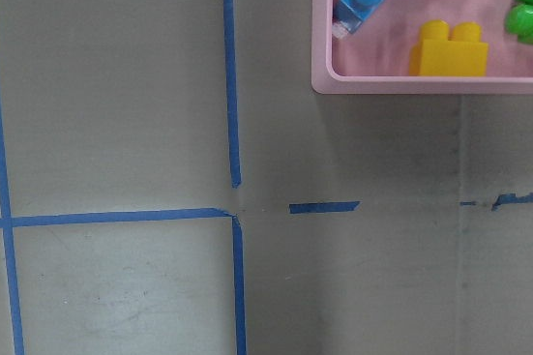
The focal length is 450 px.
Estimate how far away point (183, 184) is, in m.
0.470
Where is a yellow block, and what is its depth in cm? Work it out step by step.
Position in the image: (450, 53)
Endpoints: (412, 47), (488, 49)
Apparent span = √((488 − 412)² + (49 − 47)²) = 76 px
Actual span ≈ 7.0 cm
Distance from the camera = focal length × actual span / apparent span = 450 × 7.0 / 76 = 41.4 cm
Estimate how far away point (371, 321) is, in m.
0.492
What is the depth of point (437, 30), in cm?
42.9
